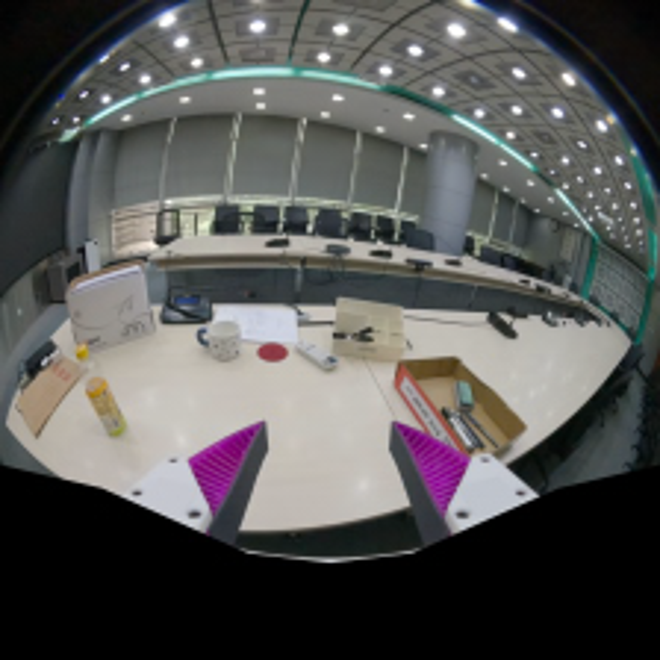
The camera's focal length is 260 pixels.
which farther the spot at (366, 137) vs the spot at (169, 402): The spot at (366, 137)
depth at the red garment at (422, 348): Not in view
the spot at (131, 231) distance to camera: 3.78 m
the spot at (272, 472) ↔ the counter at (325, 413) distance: 0.19 m
